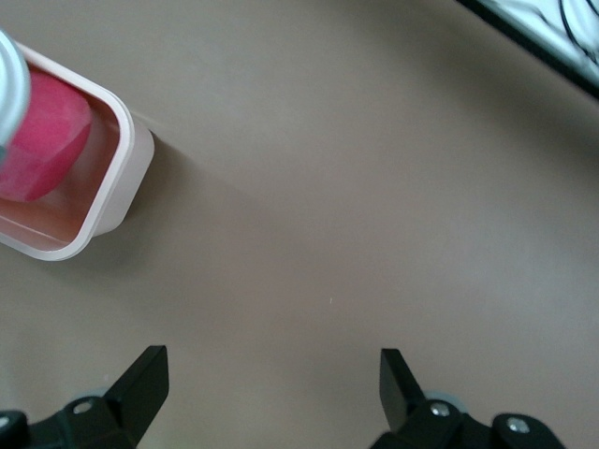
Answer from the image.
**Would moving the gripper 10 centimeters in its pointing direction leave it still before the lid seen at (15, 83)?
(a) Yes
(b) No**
a

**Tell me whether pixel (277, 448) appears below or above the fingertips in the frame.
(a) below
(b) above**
a

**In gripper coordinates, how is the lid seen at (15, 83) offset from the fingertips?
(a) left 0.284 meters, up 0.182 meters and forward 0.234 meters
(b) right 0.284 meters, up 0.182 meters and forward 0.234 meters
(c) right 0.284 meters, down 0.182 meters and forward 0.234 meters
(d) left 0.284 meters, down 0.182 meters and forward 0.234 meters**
a

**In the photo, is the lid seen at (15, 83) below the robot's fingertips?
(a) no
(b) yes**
a

